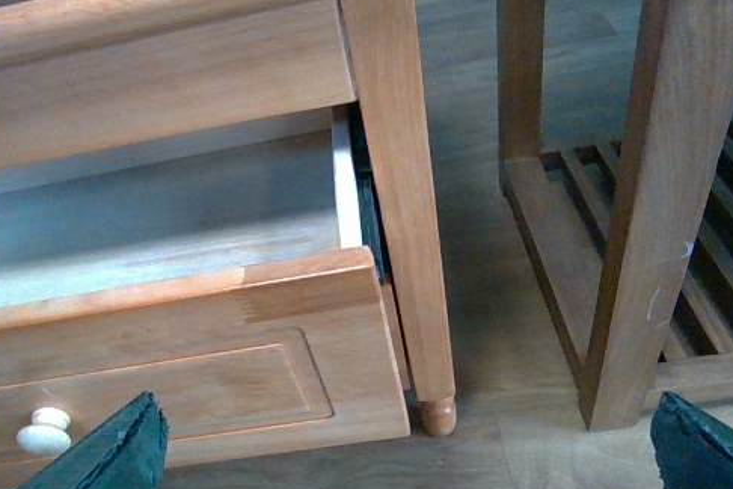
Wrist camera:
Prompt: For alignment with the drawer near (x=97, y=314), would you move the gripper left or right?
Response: Relative to the gripper, the drawer near (x=97, y=314) is on the left.

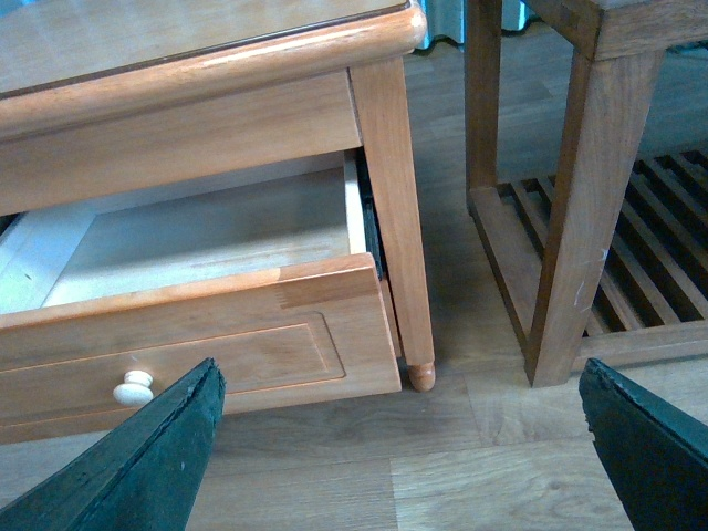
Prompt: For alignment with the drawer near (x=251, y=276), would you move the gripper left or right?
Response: Relative to the gripper, the drawer near (x=251, y=276) is on the left.

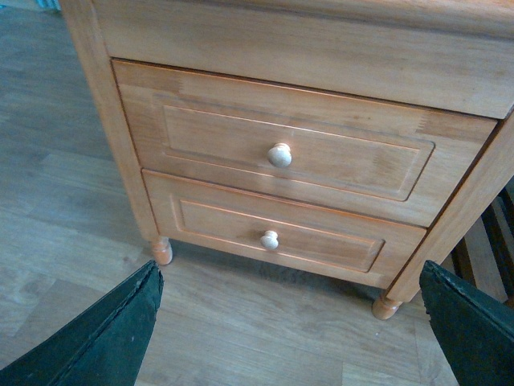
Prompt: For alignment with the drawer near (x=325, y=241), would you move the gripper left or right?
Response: Relative to the gripper, the drawer near (x=325, y=241) is on the right.

